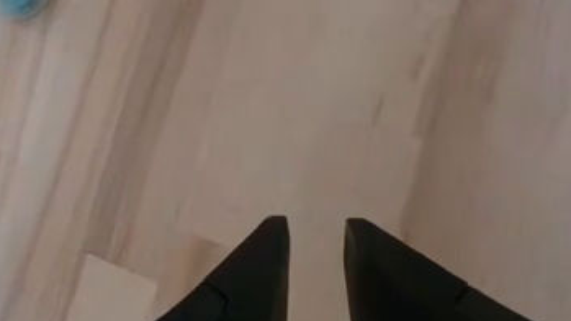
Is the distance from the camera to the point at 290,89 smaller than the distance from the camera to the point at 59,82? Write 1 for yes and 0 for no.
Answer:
1
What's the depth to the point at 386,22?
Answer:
roughly 21.6 cm
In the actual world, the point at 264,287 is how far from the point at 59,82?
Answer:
roughly 22.9 cm
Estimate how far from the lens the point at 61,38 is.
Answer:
roughly 26.8 cm
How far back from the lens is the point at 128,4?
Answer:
roughly 25.8 cm
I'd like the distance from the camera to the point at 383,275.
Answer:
roughly 7.9 cm
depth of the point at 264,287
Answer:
roughly 7.4 cm
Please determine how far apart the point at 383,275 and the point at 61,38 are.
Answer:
roughly 24.3 cm
